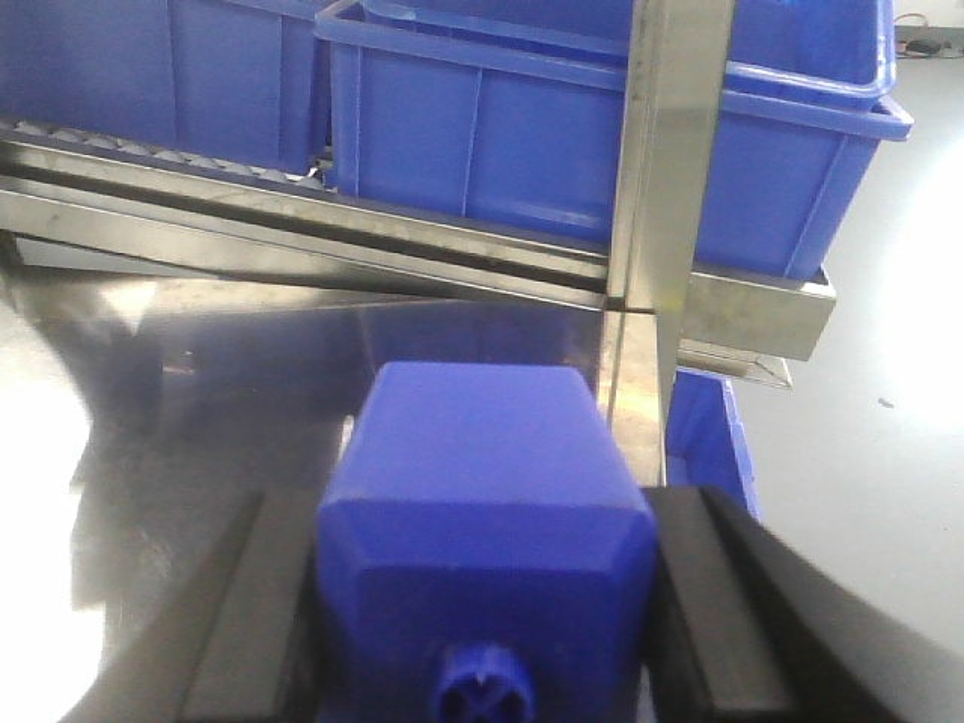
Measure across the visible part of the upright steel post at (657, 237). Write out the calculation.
Physical size ≈ 6.6 cm
Edges: (612, 231), (695, 243)
Size in the image = √((695 - 612)² + (243 - 231)²) = 84 px
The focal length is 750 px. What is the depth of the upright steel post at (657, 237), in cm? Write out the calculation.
Depth = focal length × physical size / size in the image = 750 × 6.6 / 84 = 58.9 cm
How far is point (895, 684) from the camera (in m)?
0.065
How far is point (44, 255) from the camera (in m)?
0.696
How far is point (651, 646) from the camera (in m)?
0.101
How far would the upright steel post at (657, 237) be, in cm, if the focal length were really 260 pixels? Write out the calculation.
Depth = focal length × physical size / size in the image = 260 × 6.6 / 84 = 20.4 cm
